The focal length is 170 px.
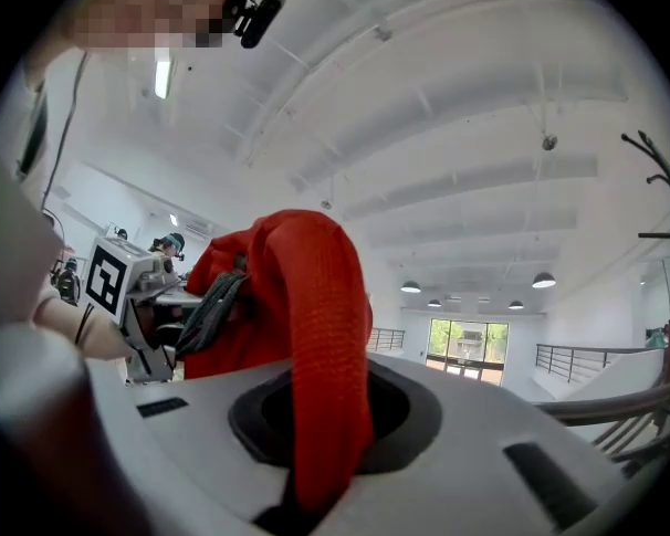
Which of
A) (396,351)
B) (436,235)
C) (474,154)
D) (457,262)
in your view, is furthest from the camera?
(396,351)

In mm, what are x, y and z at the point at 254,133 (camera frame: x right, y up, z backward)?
(-1233, 2064, -2025)

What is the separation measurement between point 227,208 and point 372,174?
9.244 ft

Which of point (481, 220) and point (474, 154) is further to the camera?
point (481, 220)

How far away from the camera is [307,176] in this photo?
3.085 m

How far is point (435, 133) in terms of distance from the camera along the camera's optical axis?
1688 millimetres

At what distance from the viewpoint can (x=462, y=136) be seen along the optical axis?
1.639m

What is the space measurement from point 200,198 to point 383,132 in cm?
324.6

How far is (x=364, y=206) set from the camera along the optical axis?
3885 millimetres

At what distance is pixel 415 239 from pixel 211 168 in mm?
4987

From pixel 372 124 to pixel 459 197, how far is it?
2.185 m

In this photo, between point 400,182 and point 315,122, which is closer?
point 315,122

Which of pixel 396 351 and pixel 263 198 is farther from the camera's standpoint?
pixel 396 351

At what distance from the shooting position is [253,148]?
2.309 metres

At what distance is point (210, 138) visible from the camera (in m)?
2.115

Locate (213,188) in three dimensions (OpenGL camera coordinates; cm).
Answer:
(-224.9, 147.9, -256.4)

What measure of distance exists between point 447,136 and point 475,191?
1302 millimetres

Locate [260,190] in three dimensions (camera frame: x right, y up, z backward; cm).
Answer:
(-151.3, 156.8, -307.4)

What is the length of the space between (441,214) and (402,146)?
1948 millimetres

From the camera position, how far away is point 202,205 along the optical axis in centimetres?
252.3

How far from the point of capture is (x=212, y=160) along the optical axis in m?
2.384

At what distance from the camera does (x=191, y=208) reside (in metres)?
2.414

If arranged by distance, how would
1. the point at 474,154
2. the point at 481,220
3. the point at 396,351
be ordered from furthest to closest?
the point at 396,351
the point at 481,220
the point at 474,154
